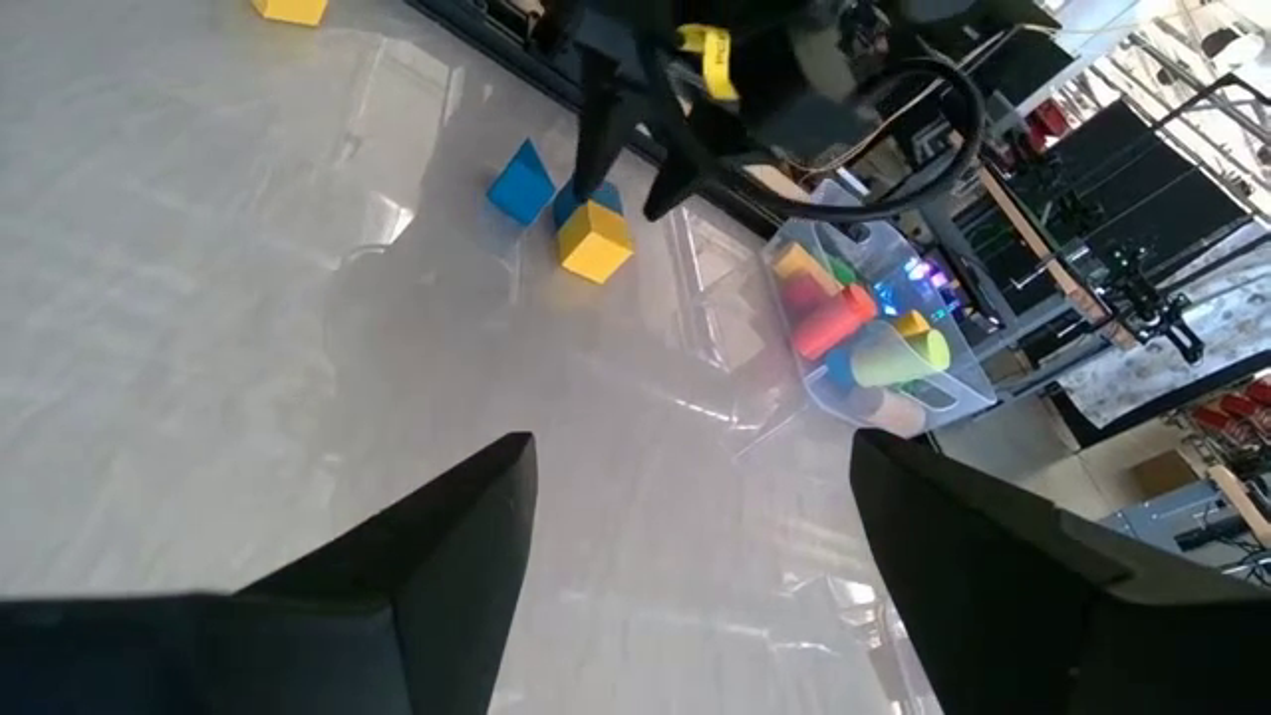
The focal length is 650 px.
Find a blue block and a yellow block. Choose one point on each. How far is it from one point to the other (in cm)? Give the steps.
Blue block: at (523, 189), depth ≈ 35.6 cm
Yellow block: at (592, 237), depth ≈ 35.3 cm
Difference across the image ≈ 4.7 cm
Depth difference = 35.6 - 35.3 = 0.3 cm
Total distance = √(difference across the image² + depth difference²) = √(4.7² + 0.3²) = 4.7 cm
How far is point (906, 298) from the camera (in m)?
0.579
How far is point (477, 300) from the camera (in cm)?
30.9
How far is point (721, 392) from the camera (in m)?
0.403
